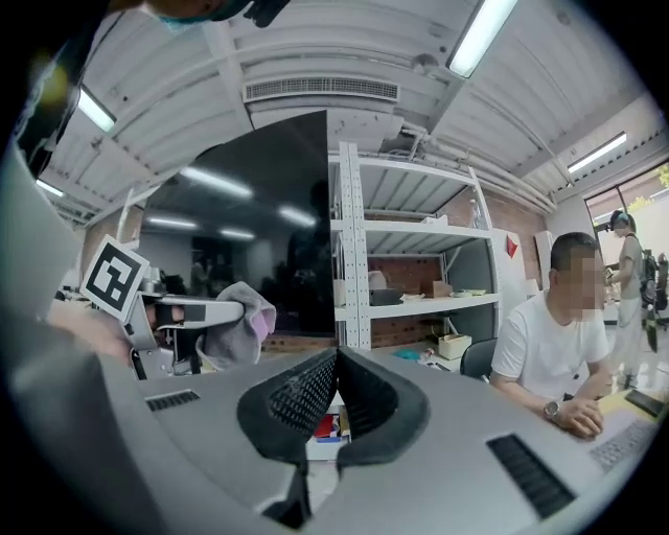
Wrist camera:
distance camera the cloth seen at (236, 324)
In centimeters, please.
17.2 cm.
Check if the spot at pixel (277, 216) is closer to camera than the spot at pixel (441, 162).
Yes.
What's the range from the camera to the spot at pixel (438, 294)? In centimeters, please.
99.5 cm.
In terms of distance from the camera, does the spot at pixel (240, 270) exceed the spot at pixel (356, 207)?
No.
